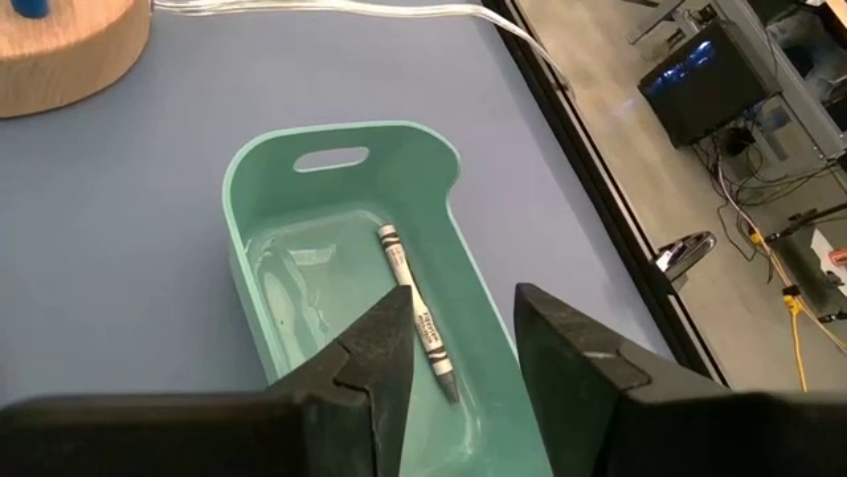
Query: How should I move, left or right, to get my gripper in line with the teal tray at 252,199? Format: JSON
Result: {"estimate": "left"}
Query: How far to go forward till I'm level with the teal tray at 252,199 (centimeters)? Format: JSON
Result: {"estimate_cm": 6.6}
